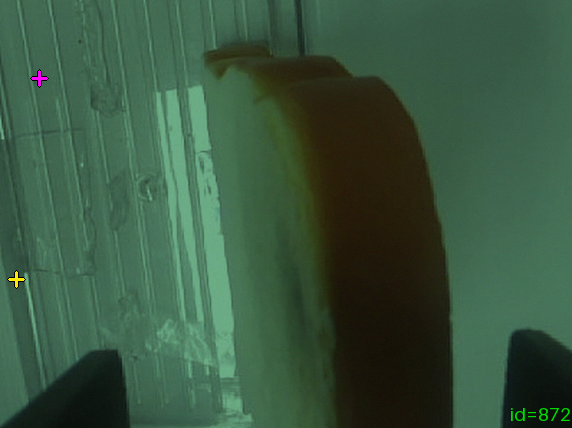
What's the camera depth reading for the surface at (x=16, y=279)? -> 10.6 in.
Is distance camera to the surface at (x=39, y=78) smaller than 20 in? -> Yes.
